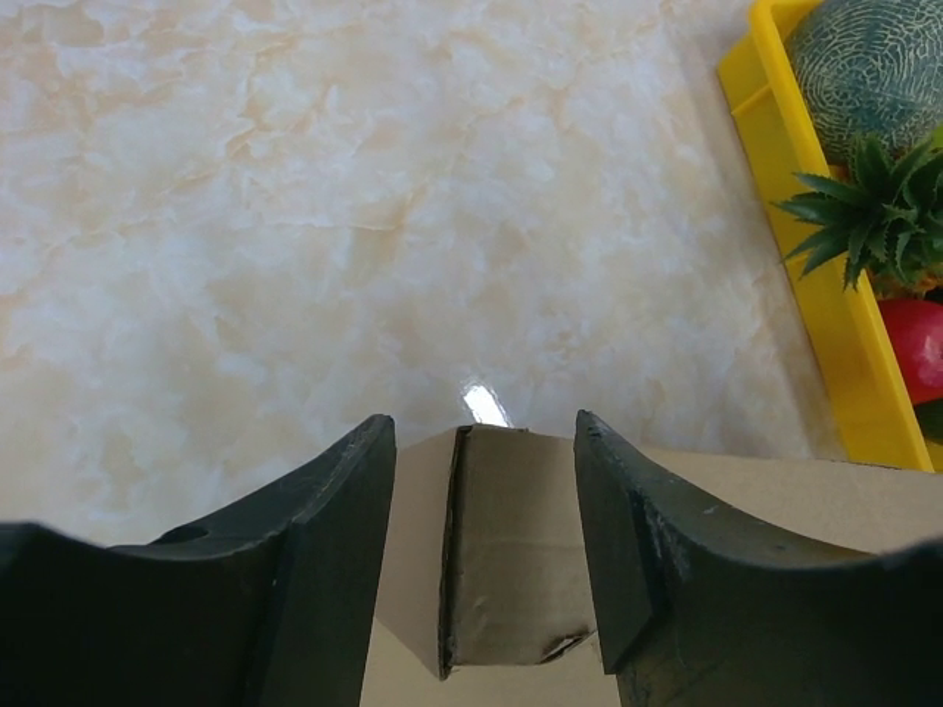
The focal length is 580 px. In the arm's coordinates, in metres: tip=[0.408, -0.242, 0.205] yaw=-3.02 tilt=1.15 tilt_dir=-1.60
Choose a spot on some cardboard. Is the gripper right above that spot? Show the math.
Cardboard: pixel (486, 578)
Going straight down, the gripper lands at: (468, 433)
Gap right in the picture ~ 0.006 m
Gap up in the picture ~ -0.039 m
Picture right, in the arm's axes = (cos(yaw), sin(yaw)) = (cos(-3.02), sin(-3.02)) = (-0.993, -0.121)
Picture up, in the arm's axes = (-sin(yaw), cos(yaw)) = (0.121, -0.993)
Move = gap right * picture right + gap up * picture up = 0.006 * (-0.993, -0.121) + (-0.039) * (0.121, -0.993) = (-0.011, 0.038) m
New position = tip + move = (0.408, -0.242) + (-0.011, 0.038) = (0.397, -0.204) m
Distance to move = sqrt((-0.011)**2 + 0.038**2) = 0.040 m
Lined up (within 0.02 m)? 0.040 >= 0.02, so no
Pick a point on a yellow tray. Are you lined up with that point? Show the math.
Yellow tray: pixel (873, 408)
Going straight down, the gripper lands at: (468, 433)
Gap right in the picture ~ 0.332 m
Gap up in the picture ~ 0.043 m
Picture right, in the arm's axes = (cos(yaw), sin(yaw)) = (cos(-3.02), sin(-3.02)) = (-0.993, -0.121)
Picture up, in the arm's axes = (-sin(yaw), cos(yaw)) = (0.121, -0.993)
Move = gap right * picture right + gap up * picture up = 0.332 * (-0.993, -0.121) + 0.043 * (0.121, -0.993) = (-0.324, -0.083) m
New position = tip + move = (0.408, -0.242) + (-0.324, -0.083) = (0.084, -0.325) m
Distance to move = sqrt((-0.324)**2 + (-0.083)**2) = 0.334 m
Lined up (within 0.02 m)? 0.334 >= 0.02, so no
